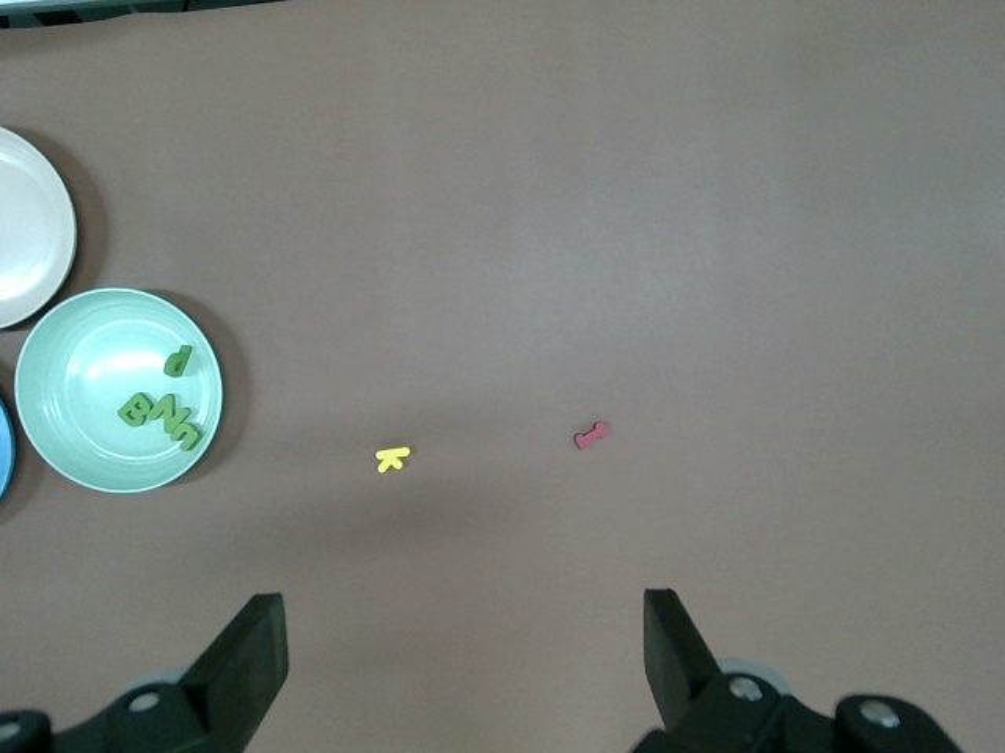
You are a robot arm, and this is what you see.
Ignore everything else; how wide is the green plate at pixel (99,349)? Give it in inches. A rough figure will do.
8 in
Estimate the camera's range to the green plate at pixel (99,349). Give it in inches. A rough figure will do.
23 in
